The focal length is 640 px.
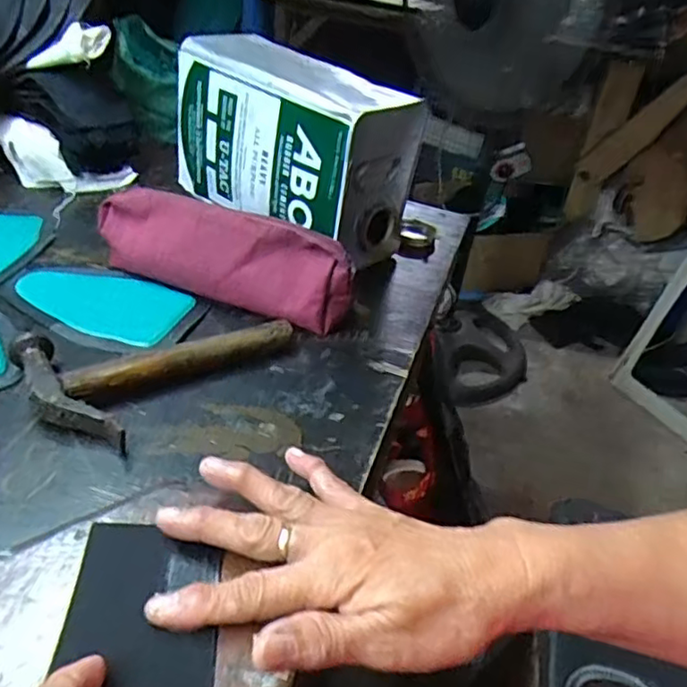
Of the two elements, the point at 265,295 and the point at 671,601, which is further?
the point at 265,295

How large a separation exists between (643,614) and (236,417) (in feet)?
0.855

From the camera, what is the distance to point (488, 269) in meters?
1.927

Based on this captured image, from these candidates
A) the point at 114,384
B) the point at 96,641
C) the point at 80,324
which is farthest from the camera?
the point at 80,324

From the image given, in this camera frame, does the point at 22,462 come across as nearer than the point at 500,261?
Yes

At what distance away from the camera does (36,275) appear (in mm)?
539

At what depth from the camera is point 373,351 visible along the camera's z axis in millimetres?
505

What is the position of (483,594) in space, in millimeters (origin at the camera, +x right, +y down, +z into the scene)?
(61, 109, 276)

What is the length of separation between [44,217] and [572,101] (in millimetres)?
1423

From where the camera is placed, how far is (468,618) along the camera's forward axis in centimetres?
27.2

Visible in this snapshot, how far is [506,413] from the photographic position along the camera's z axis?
1565mm

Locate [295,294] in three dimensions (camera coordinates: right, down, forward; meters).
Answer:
(-0.038, -0.039, 0.508)

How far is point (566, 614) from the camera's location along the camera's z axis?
0.288 meters

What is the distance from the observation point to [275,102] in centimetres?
54.7

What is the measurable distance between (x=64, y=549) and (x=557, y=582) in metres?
0.234

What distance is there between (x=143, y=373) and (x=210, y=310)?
0.354ft

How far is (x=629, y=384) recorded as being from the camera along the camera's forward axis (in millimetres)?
1641

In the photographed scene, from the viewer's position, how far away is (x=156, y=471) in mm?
383

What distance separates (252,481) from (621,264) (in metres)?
1.776

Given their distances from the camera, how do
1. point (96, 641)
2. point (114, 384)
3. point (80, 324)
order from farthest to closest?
point (80, 324), point (114, 384), point (96, 641)

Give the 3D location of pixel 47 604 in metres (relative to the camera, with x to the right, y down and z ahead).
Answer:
(-0.134, 0.118, 0.289)

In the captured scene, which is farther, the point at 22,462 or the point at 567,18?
the point at 567,18

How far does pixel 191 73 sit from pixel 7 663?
52.6 centimetres
